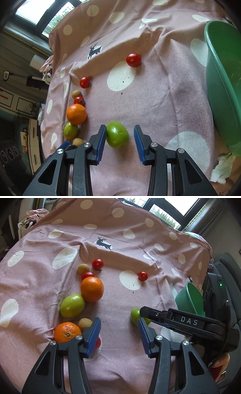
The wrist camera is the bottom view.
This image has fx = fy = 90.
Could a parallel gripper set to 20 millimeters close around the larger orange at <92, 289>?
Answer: No.
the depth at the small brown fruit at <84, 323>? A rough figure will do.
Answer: Approximately 125 millimeters.
